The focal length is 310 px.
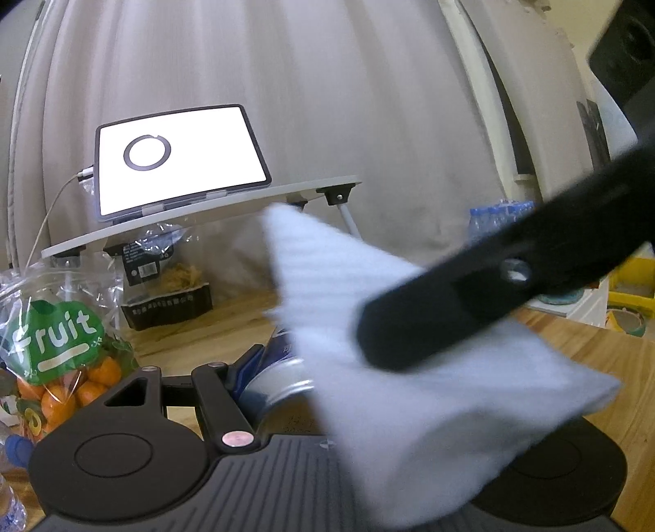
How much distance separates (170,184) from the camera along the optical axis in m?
0.336

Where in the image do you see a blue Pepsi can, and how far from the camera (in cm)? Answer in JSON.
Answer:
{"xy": [278, 378], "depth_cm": 9.0}

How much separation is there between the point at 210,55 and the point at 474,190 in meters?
0.886

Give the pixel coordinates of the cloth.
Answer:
(409, 402)

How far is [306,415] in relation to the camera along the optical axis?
0.278 feet

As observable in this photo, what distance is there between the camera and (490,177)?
35.70 inches

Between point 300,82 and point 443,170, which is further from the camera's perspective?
point 443,170

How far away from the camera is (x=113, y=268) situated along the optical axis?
0.311 m

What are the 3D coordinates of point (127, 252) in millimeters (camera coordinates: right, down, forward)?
(-444, -57, 576)

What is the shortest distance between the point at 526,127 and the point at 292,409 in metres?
1.437

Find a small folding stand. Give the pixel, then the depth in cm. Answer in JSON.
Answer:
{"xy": [204, 213], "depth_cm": 35.0}

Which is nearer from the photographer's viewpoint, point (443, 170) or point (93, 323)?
point (93, 323)

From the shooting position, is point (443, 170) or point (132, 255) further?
point (443, 170)

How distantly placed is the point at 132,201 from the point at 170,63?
1.809ft

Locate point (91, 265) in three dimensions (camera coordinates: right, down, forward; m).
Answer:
(-0.292, -0.015, 0.299)

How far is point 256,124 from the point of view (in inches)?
26.21

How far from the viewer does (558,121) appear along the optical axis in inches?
40.40

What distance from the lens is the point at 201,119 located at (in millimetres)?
387

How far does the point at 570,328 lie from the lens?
0.849ft

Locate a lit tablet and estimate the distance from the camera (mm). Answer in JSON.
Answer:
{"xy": [176, 160], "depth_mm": 350}

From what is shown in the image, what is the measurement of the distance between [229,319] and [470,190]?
0.812 metres
